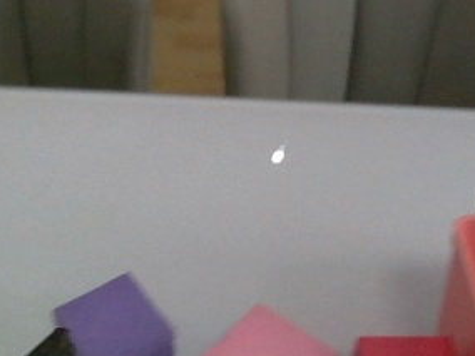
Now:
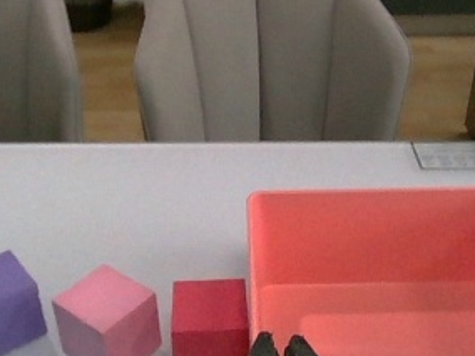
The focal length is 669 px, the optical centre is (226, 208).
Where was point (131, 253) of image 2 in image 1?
[261, 260]
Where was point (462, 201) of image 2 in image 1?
out of view
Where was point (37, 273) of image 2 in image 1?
[147, 285]
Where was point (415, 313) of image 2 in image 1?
out of view
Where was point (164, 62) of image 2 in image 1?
out of view
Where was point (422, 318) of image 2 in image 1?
out of view
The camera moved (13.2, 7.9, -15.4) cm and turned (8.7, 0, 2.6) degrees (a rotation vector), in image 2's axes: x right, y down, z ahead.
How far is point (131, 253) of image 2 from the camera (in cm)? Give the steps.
Same point in image 1: (261, 260)
Lens distortion: small
Without the rotation = (261, 260) rotated by (-8.7, 0, -2.6) degrees = (267, 362)
Parallax in x = 267 - 131 = 136 px
Pixels from centre = 267 - 226 = 41 px
Depth = (focal length × move right - pixels from centre × move ahead) / parallax = (669 × 13.2 - 41 × (-15.4)) / 136 = (8830.8 - (-631.4)) / 136 = 9462.2 / 136 = 69.6 cm
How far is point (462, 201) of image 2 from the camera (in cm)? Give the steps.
Same point in image 1: out of view, so can't triangulate
Depth ≈ 59.6 cm
